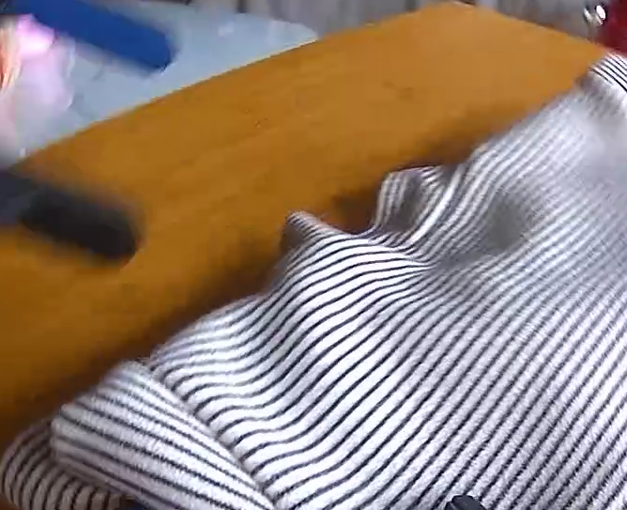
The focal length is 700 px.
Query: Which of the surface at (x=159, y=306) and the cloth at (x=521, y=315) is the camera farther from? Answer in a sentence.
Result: The surface at (x=159, y=306), it's more distant.
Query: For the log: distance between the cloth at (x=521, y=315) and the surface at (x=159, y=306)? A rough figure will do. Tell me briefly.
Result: ~0.13 m
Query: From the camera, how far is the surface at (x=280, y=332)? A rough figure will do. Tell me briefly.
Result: About 0.19 m from the camera.
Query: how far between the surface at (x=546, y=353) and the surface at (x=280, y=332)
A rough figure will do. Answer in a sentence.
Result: I'd say 0.07 m.
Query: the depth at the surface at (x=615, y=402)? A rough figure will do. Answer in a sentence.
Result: The depth is 0.17 m.
